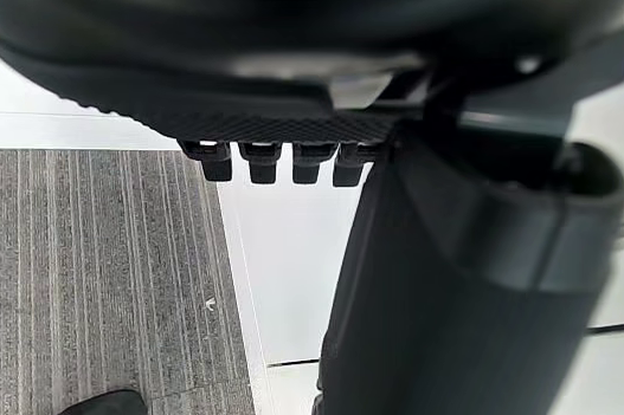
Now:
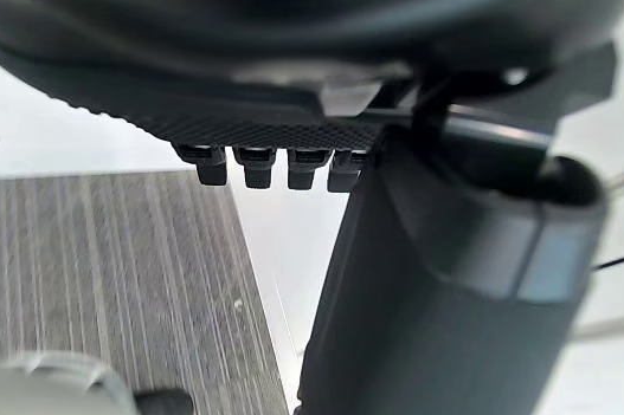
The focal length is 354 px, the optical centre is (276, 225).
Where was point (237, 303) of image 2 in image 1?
[209, 303]
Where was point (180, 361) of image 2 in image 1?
[139, 363]
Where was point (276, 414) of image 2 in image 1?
out of view
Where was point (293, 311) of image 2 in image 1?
[264, 320]
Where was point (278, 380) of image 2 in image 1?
[248, 389]
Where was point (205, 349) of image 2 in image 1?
[169, 352]
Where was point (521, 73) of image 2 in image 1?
moved
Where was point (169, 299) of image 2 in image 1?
[134, 295]
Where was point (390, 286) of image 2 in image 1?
on the gripper
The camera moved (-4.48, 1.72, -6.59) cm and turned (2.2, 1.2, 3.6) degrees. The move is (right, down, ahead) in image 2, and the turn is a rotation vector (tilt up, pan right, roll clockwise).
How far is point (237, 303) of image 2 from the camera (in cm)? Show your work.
Same point in image 1: (209, 303)
Lens distortion: small
Without the rotation = (209, 303) rotated by (-2.2, -1.2, -3.6) degrees = (206, 322)
Shift in x = 206 - 237 = -31 px
Pixels from centre = 206 - 276 = -70 px
Depth = (focal length × move right - pixels from centre × move ahead) / shift = (354 × (-4.48) - (-70) × (-6.59)) / (-31) = (-1585.92 - 461.3) / (-31) = -2047.22 / (-31) = 66.0 cm
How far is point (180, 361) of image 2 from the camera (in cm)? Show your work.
Same point in image 1: (139, 363)
Lens distortion: small
Without the rotation = (139, 363) rotated by (-2.2, -1.2, -3.6) degrees = (138, 389)
Shift in x = 138 - 180 = -42 px
Pixels from centre = 138 - 276 = -138 px
Depth = (focal length × move right - pixels from centre × move ahead) / shift = (354 × (-4.48) - (-138) × (-6.59)) / (-42) = (-1585.92 - 909.42) / (-42) = -2495.34 / (-42) = 59.4 cm
